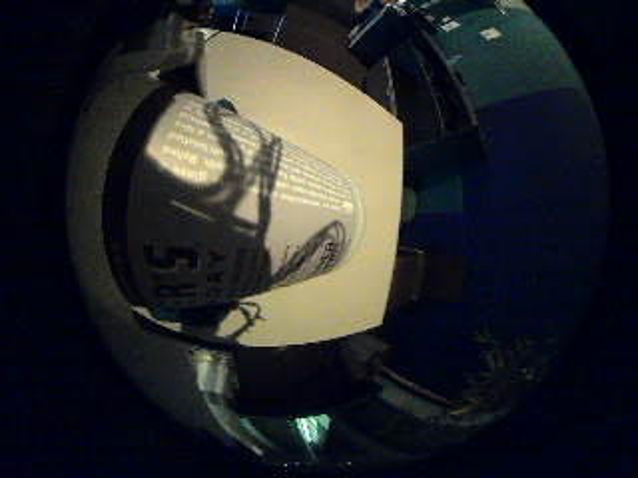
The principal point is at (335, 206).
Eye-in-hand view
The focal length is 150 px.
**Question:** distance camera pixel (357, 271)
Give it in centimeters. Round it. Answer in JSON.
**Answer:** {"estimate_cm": 39}

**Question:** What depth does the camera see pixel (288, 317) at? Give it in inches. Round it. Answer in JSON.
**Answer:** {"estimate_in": 11}

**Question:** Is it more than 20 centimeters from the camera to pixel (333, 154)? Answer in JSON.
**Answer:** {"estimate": true}

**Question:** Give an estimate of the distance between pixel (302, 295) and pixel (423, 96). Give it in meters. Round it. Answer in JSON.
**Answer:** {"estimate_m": 1.60}

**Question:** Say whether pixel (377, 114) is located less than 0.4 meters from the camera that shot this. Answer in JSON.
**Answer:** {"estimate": false}

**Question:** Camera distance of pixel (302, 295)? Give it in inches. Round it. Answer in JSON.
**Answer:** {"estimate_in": 12}

